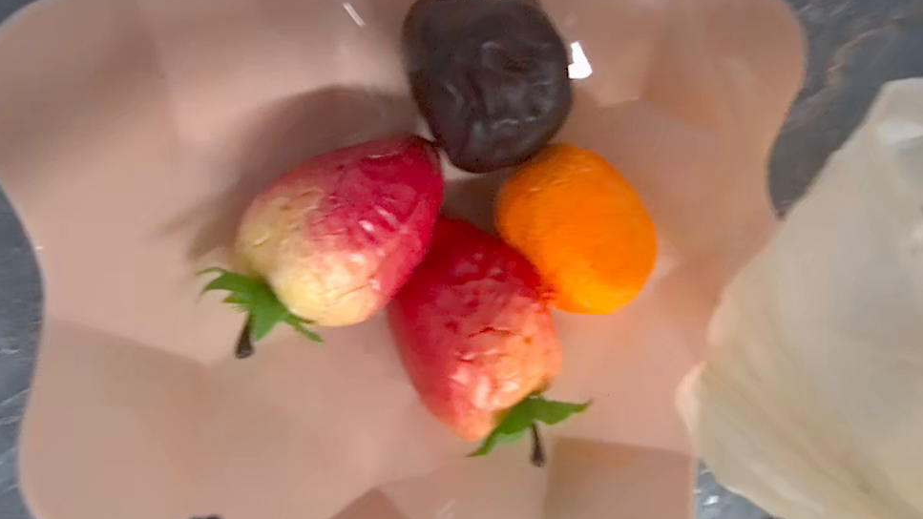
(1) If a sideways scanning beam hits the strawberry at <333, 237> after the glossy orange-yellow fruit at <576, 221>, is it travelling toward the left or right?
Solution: left
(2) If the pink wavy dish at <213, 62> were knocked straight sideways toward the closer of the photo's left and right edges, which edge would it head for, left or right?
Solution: left
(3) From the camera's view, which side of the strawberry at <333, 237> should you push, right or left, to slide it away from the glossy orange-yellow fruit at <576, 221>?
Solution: right
